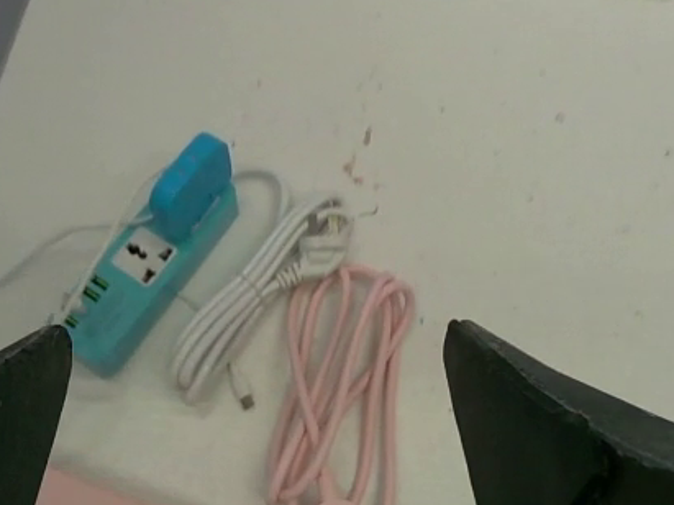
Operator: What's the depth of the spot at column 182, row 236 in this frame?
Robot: 42.6 centimetres
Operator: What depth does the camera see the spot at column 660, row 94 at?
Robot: 55.4 centimetres
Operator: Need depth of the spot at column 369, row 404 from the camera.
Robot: 42.7 centimetres
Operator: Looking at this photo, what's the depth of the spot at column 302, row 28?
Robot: 54.8 centimetres
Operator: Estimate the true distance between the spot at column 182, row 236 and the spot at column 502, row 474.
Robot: 34.2 centimetres
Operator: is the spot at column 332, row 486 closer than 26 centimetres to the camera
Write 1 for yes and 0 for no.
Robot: 0
